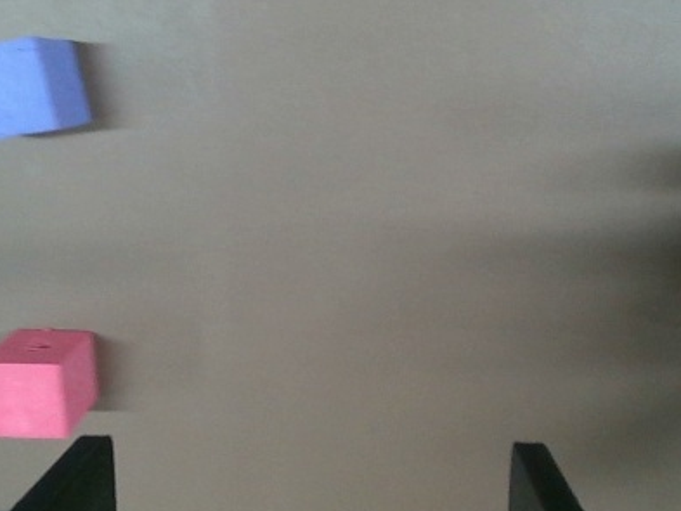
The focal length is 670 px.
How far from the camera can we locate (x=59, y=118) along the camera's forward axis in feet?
1.439

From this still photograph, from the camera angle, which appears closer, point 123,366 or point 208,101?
point 208,101

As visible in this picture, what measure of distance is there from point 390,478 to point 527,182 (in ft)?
0.881

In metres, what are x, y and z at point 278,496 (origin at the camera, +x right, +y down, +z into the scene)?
(-0.052, 0.202, 0.573)

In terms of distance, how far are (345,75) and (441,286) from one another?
17.4 centimetres

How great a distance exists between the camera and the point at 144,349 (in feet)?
1.767

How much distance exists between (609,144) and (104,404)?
1.452 ft

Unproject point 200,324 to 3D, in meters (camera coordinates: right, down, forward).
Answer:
(-0.109, 0.054, 0.531)

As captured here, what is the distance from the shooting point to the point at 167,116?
486 mm

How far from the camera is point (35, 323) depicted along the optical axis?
0.535m

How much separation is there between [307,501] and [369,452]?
7.0 cm

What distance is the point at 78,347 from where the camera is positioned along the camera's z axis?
0.515 metres

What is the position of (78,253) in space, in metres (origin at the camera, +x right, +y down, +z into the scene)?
(-0.200, -0.002, 0.517)

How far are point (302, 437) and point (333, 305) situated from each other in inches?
4.63

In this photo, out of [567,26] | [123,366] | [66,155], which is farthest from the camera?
[123,366]

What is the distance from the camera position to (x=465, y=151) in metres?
0.487

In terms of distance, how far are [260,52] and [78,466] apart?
38.3 centimetres

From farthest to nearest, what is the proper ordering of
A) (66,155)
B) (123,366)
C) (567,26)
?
(123,366) > (66,155) > (567,26)

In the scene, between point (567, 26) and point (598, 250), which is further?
point (598, 250)

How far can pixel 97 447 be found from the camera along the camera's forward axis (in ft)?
0.494

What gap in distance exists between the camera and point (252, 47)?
47.1 cm

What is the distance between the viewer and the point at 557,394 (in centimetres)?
53.9
